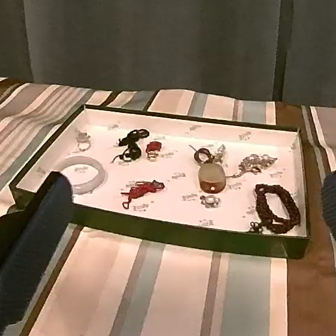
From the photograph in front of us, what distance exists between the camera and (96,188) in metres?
0.46

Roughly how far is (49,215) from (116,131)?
46.5cm

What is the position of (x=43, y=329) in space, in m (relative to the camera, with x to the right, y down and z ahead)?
(-0.112, 0.152, 0.302)

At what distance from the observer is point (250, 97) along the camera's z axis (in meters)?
0.88

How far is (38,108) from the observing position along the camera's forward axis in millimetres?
650

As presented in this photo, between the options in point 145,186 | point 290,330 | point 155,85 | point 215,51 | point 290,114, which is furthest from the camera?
point 155,85

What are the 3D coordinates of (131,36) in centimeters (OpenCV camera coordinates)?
(-9.1, -31.2, 85.2)

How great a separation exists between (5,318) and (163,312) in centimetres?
26.7

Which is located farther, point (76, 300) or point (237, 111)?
point (237, 111)

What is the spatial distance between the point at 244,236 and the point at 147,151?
211mm

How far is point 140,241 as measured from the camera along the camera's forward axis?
39.0cm

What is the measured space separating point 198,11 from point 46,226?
2.552 ft

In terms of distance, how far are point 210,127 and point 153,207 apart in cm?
16.2

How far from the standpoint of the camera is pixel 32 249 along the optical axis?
92 millimetres

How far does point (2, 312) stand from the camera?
0.07m

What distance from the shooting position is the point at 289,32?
778mm

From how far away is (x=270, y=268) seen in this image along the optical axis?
35.4 cm

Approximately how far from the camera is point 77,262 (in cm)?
36.9

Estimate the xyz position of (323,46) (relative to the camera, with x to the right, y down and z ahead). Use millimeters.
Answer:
(363, -271, 777)

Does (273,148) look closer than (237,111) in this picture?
Yes

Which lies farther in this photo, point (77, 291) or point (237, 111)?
point (237, 111)

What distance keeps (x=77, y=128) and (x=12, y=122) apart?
0.424ft

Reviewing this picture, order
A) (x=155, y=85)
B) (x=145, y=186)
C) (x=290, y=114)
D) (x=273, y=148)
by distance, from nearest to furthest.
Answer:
(x=145, y=186)
(x=273, y=148)
(x=290, y=114)
(x=155, y=85)
